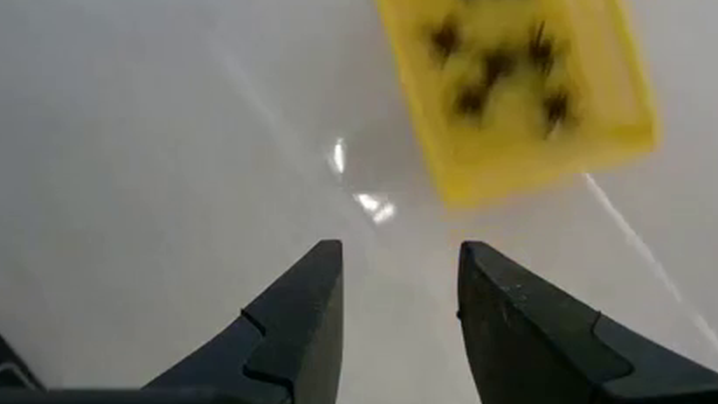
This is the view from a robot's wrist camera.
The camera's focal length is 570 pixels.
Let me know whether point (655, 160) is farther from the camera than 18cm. yes
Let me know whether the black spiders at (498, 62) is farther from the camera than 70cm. no
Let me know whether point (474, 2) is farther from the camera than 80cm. no
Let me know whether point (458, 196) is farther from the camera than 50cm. no
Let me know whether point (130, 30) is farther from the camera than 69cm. no
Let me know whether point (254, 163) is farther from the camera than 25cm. yes
